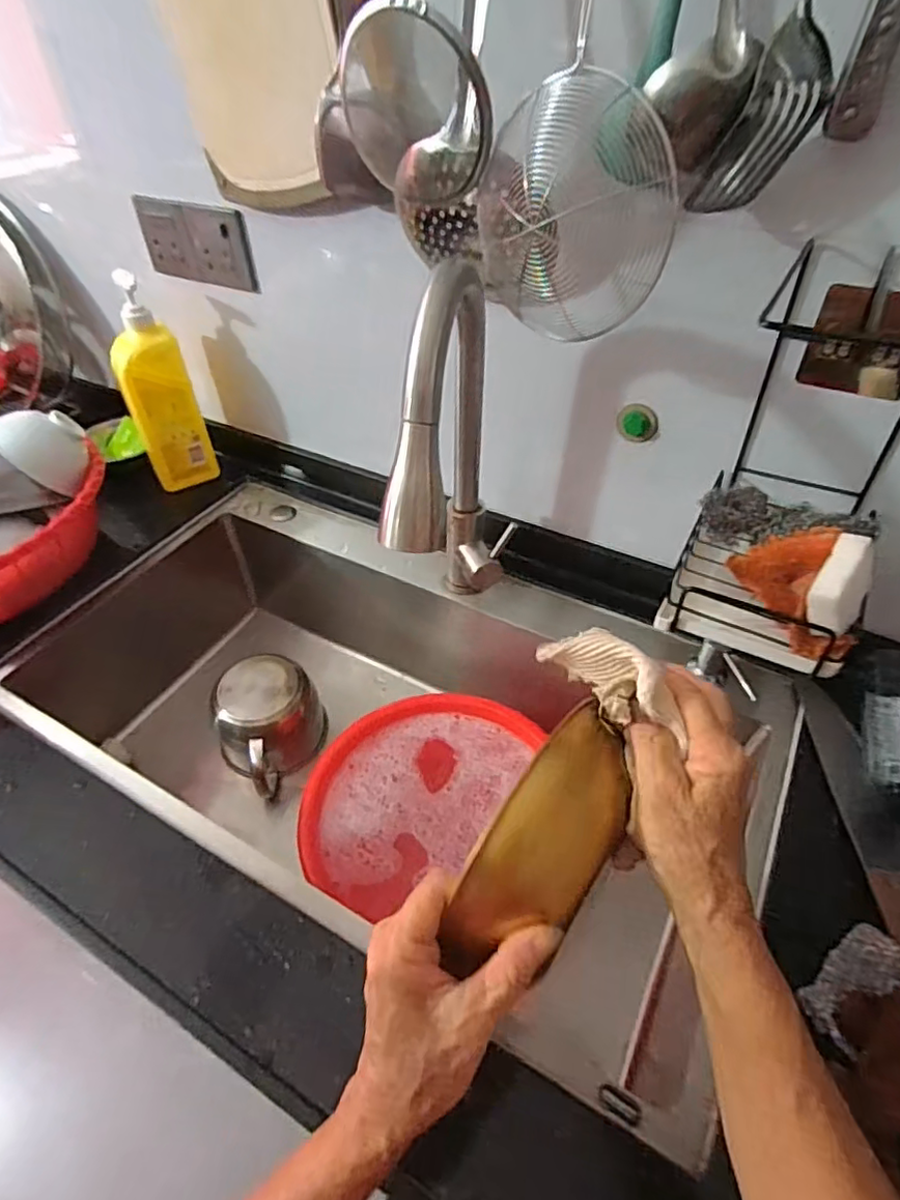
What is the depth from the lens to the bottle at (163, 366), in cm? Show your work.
Opposite edges: (116, 269), (190, 488)
Actual span across the view ≈ 30.9 cm
Apparent span = √((190 − 116)² + (488 − 269)²) = 231 px
Focal length ≈ 630 px
Depth = focal length × actual span / apparent span = 630 × 30.9 / 231 = 84.3 cm
